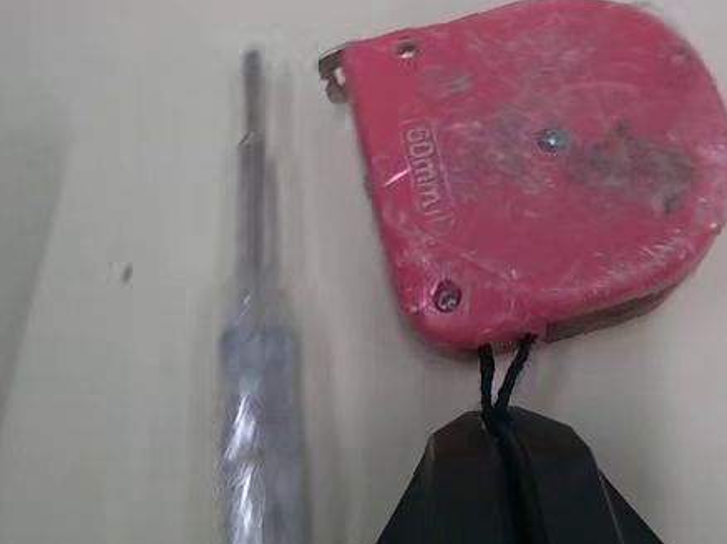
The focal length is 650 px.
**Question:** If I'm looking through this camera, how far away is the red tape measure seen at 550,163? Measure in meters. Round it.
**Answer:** Looks like 0.10 m.

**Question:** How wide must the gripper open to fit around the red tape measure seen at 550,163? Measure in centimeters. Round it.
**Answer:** Roughly 6 cm.

